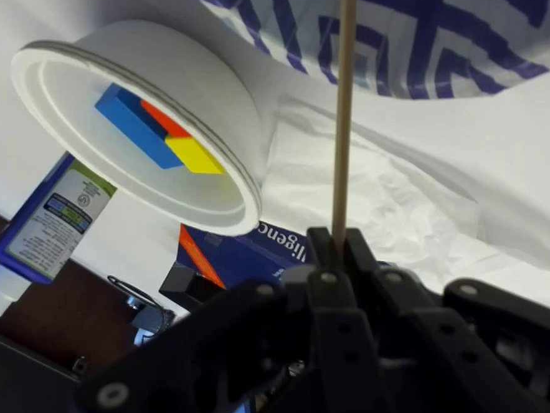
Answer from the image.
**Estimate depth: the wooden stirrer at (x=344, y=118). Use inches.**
Approximately 5.9in

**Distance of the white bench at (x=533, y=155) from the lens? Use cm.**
Approximately 21.2cm

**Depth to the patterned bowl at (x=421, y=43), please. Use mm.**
Approximately 164mm

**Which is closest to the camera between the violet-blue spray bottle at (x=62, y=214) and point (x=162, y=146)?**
Point (x=162, y=146)

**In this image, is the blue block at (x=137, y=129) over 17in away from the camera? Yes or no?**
No

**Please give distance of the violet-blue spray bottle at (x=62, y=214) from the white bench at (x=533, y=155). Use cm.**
Approximately 30.3cm

